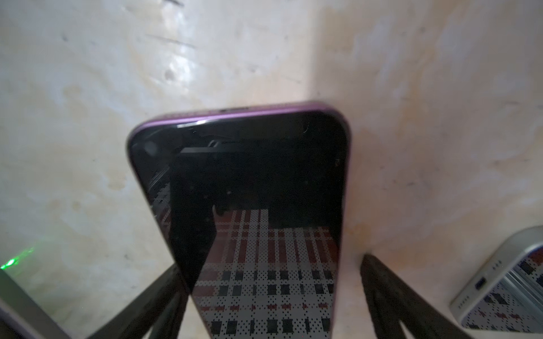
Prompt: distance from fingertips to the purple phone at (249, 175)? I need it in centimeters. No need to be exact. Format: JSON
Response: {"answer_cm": 6}

